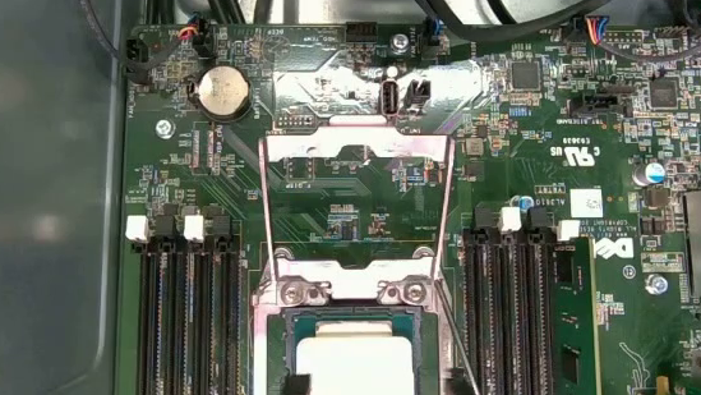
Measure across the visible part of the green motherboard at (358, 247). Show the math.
True size ≈ 21.9 cm
Opposite edges: (123, 239), (691, 260)
Apparent size = √((691 - 123)² + (260 - 239)²) = 568 px
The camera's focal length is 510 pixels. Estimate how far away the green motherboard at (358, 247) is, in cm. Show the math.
Distance = focal length · true size / apparent size = 510 · 21.9 / 568 = 19.7 cm
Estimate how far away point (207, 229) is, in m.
0.183
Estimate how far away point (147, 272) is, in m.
0.192
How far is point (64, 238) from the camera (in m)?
0.162
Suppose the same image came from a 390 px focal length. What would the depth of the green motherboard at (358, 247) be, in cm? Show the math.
Distance = focal length · true size / apparent size = 390 · 21.9 / 568 = 15.0 cm
